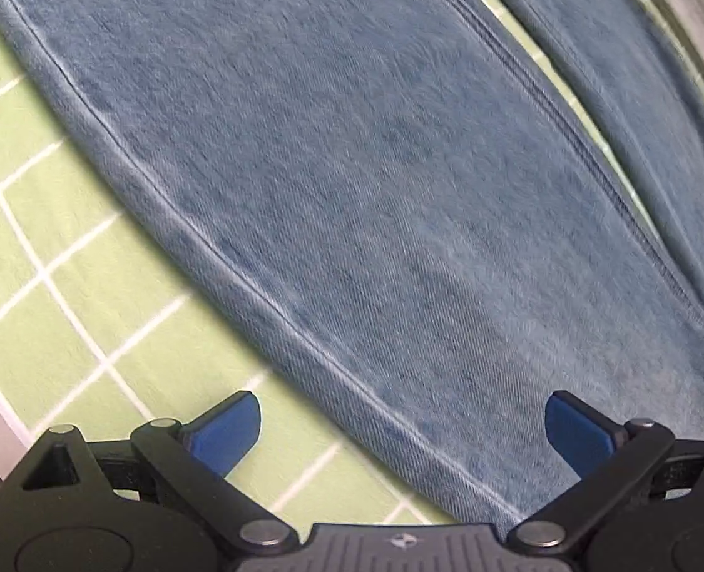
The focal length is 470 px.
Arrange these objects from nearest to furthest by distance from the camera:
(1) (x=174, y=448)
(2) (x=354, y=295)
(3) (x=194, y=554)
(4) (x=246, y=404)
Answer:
(3) (x=194, y=554) < (1) (x=174, y=448) < (4) (x=246, y=404) < (2) (x=354, y=295)

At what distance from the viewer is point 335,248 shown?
0.573 feet

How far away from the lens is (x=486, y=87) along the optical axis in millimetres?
228

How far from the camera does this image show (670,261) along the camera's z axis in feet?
0.915

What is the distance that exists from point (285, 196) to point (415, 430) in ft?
0.333

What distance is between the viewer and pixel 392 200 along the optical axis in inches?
7.43

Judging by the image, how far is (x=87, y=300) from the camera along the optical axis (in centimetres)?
14.0

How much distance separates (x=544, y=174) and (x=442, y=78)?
0.245ft

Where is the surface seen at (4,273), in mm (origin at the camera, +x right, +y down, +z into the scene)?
(-121, -4, 128)

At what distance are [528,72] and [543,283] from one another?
13.4 cm

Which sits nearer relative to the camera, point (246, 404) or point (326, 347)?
point (246, 404)

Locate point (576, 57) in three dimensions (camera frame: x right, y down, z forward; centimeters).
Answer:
(16.1, -16.9, 28.4)

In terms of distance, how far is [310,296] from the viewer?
0.167m

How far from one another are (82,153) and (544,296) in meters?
0.212

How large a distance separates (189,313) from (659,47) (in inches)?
20.40

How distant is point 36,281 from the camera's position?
5.24 inches

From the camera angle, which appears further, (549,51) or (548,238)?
(549,51)

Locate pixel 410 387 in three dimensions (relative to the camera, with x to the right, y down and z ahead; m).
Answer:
(0.022, 0.039, 0.176)

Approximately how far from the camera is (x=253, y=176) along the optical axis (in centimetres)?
16.6

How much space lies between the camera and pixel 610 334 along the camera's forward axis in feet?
0.755

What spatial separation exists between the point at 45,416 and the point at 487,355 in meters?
0.174

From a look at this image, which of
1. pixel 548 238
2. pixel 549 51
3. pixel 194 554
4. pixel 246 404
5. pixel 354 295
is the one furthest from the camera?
pixel 549 51
